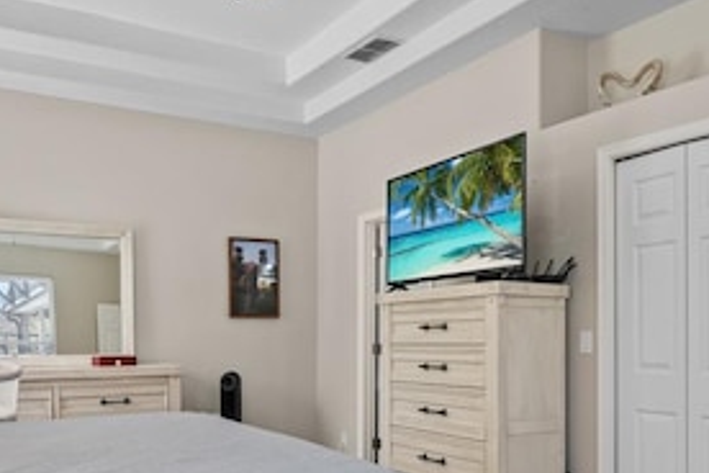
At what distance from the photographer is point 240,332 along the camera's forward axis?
5.10 m

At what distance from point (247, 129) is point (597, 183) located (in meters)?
2.72

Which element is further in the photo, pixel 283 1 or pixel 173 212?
pixel 173 212

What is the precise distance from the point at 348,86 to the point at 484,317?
86.5 inches

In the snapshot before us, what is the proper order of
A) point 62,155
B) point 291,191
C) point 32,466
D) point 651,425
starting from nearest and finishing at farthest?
point 32,466
point 651,425
point 62,155
point 291,191

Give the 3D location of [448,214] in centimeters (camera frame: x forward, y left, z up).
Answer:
(377, -48, 9)

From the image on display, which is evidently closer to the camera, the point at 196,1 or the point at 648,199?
the point at 648,199

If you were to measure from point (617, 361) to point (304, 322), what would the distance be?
8.49 feet

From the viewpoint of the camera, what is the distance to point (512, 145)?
3440mm

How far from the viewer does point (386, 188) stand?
14.8 ft

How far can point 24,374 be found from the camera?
385cm

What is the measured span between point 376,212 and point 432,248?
46.4 inches

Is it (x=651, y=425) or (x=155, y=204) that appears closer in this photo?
(x=651, y=425)

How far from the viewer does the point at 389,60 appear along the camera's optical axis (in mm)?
4494

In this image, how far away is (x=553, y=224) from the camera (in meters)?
3.79

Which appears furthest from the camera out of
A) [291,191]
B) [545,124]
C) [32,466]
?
[291,191]

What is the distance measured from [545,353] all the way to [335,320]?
220 cm

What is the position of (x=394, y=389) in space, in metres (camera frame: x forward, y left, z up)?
(3.80, -0.21, -0.86)

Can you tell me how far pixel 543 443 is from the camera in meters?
3.29

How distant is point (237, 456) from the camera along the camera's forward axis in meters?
1.73

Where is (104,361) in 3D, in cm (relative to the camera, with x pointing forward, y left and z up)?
(432, 161, -81)

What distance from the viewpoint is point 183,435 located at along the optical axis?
2090 millimetres

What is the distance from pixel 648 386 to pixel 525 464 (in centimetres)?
66
